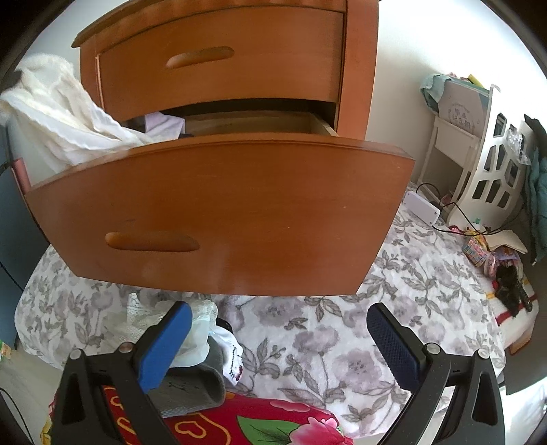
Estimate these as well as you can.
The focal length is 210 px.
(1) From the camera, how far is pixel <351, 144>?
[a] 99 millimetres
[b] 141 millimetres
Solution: a
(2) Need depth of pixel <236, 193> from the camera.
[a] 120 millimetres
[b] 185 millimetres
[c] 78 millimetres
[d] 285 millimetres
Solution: a
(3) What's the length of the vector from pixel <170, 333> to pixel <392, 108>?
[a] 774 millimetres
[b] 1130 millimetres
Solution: a
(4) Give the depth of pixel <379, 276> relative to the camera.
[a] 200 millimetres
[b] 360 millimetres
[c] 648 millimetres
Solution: b
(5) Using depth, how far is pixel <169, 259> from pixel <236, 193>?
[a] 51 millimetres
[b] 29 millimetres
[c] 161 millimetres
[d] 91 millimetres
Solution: d
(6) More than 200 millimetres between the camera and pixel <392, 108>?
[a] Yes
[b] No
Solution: a
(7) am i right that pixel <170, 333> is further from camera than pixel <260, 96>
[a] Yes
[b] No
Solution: b
